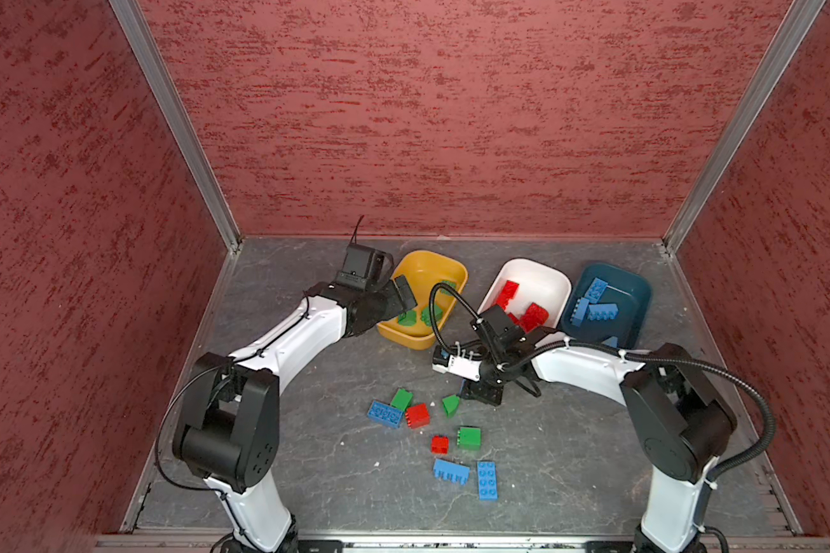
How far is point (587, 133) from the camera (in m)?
1.017
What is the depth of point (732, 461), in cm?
50.7
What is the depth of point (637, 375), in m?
0.535
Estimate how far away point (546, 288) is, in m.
1.105
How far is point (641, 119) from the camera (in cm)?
98.8
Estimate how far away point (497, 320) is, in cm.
77.8
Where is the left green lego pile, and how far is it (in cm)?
(401, 398), 92.2 cm
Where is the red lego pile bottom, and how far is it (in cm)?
(418, 416), 91.8 cm
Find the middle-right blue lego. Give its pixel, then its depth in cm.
(598, 288), 111.1 cm
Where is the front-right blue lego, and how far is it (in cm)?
(597, 311), 105.1 cm
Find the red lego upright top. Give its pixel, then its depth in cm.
(534, 316), 105.0 cm
